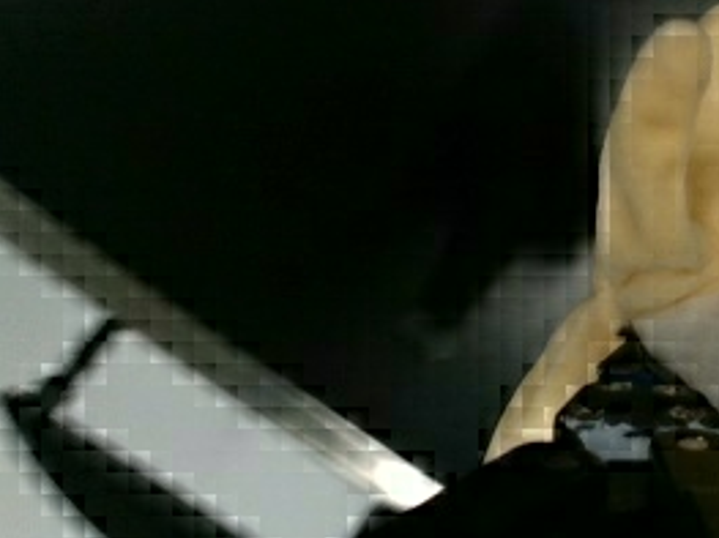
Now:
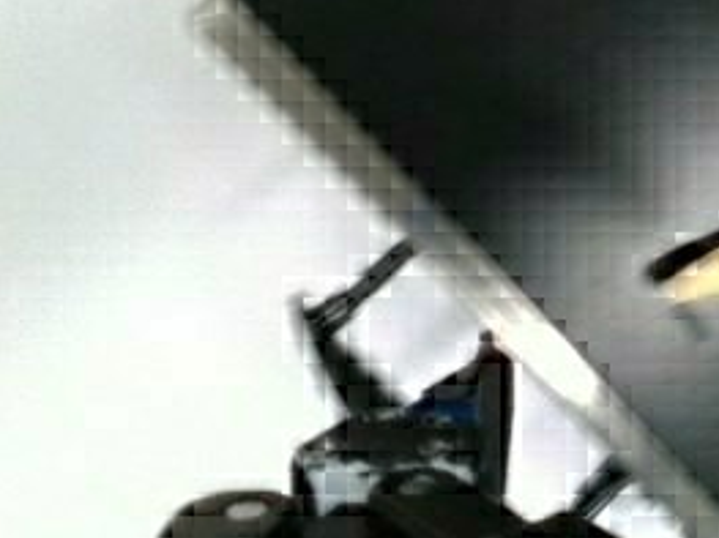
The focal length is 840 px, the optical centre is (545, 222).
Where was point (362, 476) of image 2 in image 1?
on the gripper
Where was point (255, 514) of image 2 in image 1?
on the gripper
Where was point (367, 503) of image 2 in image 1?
on the gripper
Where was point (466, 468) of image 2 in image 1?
on the gripper
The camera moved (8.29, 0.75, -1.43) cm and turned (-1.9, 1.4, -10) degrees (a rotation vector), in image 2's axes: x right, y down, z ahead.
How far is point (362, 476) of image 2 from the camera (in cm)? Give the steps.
In image 1: it moves with the camera, so can't triangulate
Depth ≈ 10.7 cm
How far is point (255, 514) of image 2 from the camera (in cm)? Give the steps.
In image 1: it moves with the camera, so can't triangulate
Depth ≈ 9.3 cm
